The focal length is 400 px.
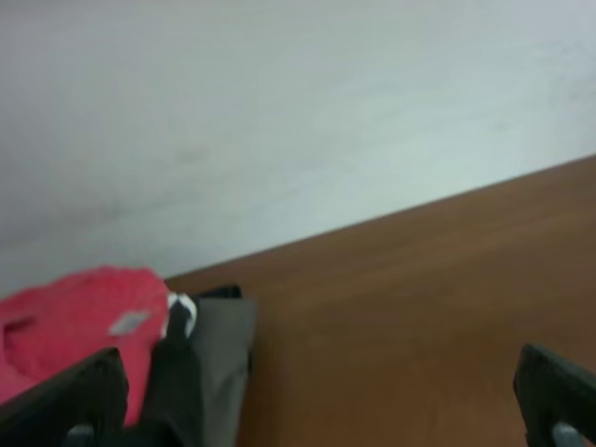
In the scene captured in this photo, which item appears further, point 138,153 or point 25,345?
point 138,153

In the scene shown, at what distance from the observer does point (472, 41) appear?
1.712 ft

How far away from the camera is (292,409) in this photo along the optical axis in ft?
1.259

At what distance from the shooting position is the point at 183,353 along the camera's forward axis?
1.155ft

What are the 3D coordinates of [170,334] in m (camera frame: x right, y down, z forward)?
(-0.112, 0.099, 0.366)

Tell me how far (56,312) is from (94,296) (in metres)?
0.035

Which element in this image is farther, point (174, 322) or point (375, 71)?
point (375, 71)

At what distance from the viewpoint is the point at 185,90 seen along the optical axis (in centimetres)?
48.0

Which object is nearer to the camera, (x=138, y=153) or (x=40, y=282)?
(x=138, y=153)

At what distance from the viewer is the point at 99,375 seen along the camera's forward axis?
8.7 cm

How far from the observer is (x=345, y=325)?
45.6cm

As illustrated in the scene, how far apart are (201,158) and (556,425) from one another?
0.495 meters

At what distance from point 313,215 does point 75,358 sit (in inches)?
14.44

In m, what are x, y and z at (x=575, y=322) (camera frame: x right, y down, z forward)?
(0.287, 0.102, 0.395)

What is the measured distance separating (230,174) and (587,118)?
22.82 inches

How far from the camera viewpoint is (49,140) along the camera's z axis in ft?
1.565

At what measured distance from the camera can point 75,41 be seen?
17.12 inches

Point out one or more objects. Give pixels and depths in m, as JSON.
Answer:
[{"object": "red shirt", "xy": [50, 335], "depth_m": 0.324}]
